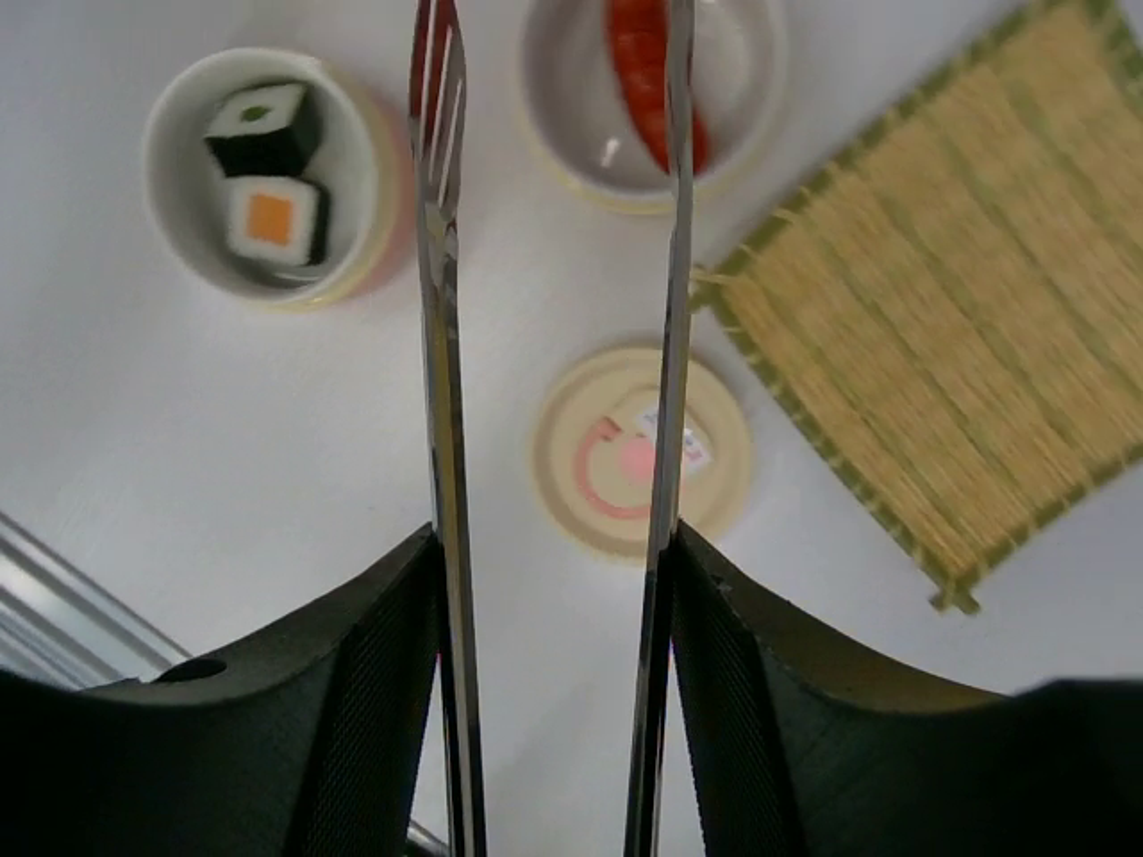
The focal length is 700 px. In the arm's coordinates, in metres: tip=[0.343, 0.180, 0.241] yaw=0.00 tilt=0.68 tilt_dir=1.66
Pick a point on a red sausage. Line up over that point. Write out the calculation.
Red sausage: pixel (636, 61)
Spot straight below the gripper: (591, 394)
Offset right in the picture ≈ 0.019 m
Offset up in the picture ≈ 0.145 m
Picture right, in the arm's axes = (cos(yaw), sin(yaw)) = (cos(0.00), sin(0.00)) = (1.000, 0.000)
Picture up, in the arm's axes = (-sin(yaw), cos(yaw)) = (0.000, 1.000)
Move = offset right · picture right + offset up · picture up = 0.019 · (1.000, 0.000) + 0.145 · (0.000, 1.000) = (0.019, 0.145) m
Goal = tip + move = (0.343, 0.180) + (0.019, 0.145) = (0.362, 0.325) m
Length of the move = √(0.019² + 0.145²) = 0.146 m
Lined up to begin with (within 0.02 m)? 0.146 ≥ 0.02, so no
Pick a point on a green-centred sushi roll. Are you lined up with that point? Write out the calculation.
Green-centred sushi roll: pixel (263, 133)
Spot straight below the gripper: (591, 394)
Offset right in the picture ≈ -0.141 m
Offset up in the picture ≈ 0.117 m
Picture right, in the arm's axes = (cos(yaw), sin(yaw)) = (cos(0.00), sin(0.00)) = (1.000, 0.000)
Picture up, in the arm's axes = (-sin(yaw), cos(yaw)) = (0.000, 1.000)
Move = offset right · picture right + offset up · picture up = -0.141 · (1.000, 0.000) + 0.117 · (0.000, 1.000) = (-0.141, 0.117) m
Goal = tip + move = (0.343, 0.180) + (-0.141, 0.117) = (0.202, 0.297) m
Length of the move = √((-0.141)² + 0.117²) = 0.183 m
Lined up (within 0.02 m)? 0.183 ≥ 0.02, so no
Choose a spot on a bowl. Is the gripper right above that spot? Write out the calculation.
Bowl: pixel (191, 206)
Spot straight below the gripper: (591, 394)
Offset right in the picture ≈ -0.188 m
Offset up in the picture ≈ 0.090 m
Picture right, in the arm's axes = (cos(yaw), sin(yaw)) = (cos(0.00), sin(0.00)) = (1.000, 0.000)
Picture up, in the arm's axes = (-sin(yaw), cos(yaw)) = (0.000, 1.000)
Move = offset right · picture right + offset up · picture up = -0.188 · (1.000, 0.000) + 0.090 · (0.000, 1.000) = (-0.188, 0.090) m
Goal = tip + move = (0.343, 0.180) + (-0.188, 0.090) = (0.155, 0.270) m
Length of the move = √((-0.188)² + 0.090²) = 0.208 m
Lined up (within 0.02 m)? 0.208 ≥ 0.02, so no
